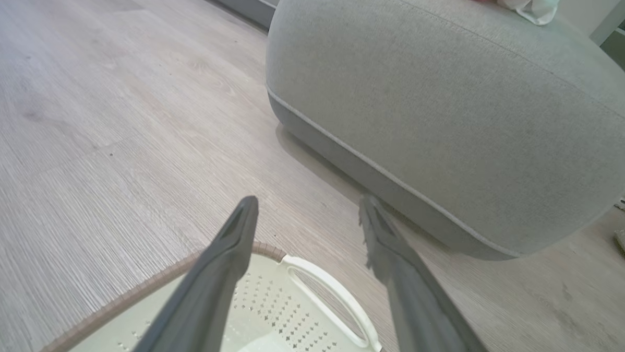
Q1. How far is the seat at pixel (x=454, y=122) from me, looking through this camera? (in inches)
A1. 13.4 in

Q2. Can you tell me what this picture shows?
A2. A gripper's two dark fingers reach over a pale plastic basket on a light wood-look floor, with a rounded grey upholstered piece of furniture behind it.

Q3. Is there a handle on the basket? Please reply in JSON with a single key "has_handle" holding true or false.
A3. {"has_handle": true}

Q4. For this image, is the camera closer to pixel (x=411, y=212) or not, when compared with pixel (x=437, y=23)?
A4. Nope

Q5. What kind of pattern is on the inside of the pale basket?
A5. Rows of small holes

